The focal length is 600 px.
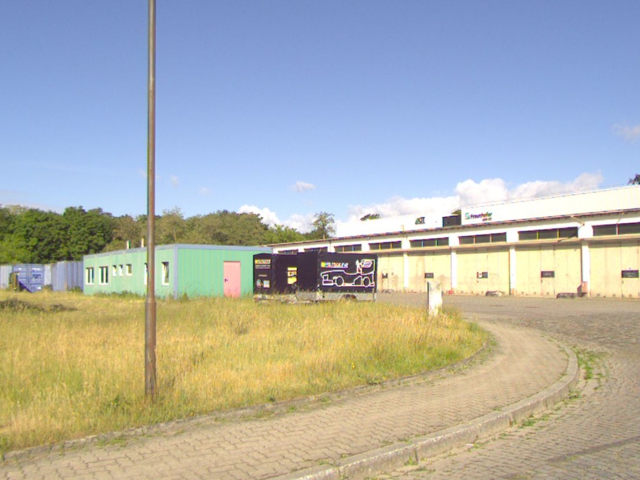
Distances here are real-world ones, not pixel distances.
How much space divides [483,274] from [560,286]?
6.89 meters

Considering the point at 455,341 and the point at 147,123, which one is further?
the point at 455,341

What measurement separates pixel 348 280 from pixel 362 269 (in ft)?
3.06

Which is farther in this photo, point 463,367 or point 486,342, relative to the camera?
point 486,342

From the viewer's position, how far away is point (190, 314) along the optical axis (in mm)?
13311

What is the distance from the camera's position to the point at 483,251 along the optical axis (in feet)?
165

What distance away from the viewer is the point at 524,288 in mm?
47020

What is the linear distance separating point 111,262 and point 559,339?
2982 cm

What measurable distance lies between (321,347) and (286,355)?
588 mm

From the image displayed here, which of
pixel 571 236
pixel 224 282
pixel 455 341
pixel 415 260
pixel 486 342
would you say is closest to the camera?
pixel 455 341

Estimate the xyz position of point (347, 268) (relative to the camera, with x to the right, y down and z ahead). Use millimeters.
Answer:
(1125, 1143, 25114)

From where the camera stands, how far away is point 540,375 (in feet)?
28.7

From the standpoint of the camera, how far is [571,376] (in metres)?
9.60

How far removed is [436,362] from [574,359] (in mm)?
3435

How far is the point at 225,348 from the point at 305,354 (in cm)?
165

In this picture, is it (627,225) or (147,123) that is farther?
(627,225)

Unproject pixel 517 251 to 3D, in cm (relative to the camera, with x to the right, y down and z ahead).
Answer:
(1522, 90, 4763)

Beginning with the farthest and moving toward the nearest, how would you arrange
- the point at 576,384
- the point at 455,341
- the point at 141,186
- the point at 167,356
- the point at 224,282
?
the point at 224,282 > the point at 455,341 > the point at 576,384 > the point at 167,356 > the point at 141,186

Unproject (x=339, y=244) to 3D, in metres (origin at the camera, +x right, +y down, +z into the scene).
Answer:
(2.16, 0.59, 68.61)

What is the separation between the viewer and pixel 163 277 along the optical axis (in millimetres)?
31517

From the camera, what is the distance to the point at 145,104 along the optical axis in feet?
19.8

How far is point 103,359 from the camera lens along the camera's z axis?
25.8 ft

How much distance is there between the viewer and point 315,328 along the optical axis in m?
10.7
